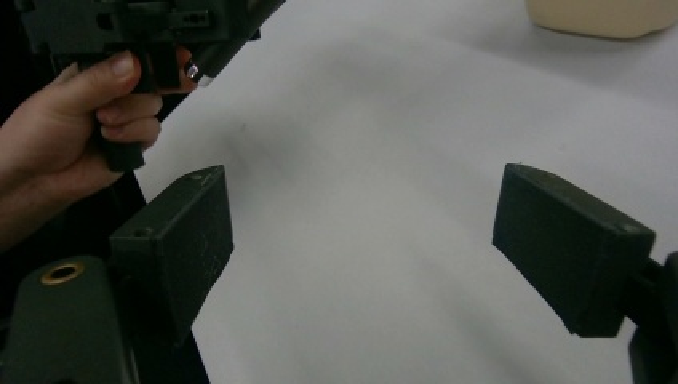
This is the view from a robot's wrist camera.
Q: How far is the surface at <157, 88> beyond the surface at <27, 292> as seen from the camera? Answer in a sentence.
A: With the surface at <27, 292> set to zero depth, the surface at <157, 88> sits at 16.9 cm.
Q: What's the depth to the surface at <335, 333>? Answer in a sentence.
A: The estimated depth of the surface at <335, 333> from the camera is 20.0 cm.
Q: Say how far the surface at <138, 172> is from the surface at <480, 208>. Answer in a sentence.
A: The surface at <480, 208> lies at a distance from the surface at <138, 172> of about 40.2 cm.
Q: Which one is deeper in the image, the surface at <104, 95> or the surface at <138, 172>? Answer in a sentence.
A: As for the surface at <138, 172> and the surface at <104, 95>, the farther away is the surface at <138, 172>.
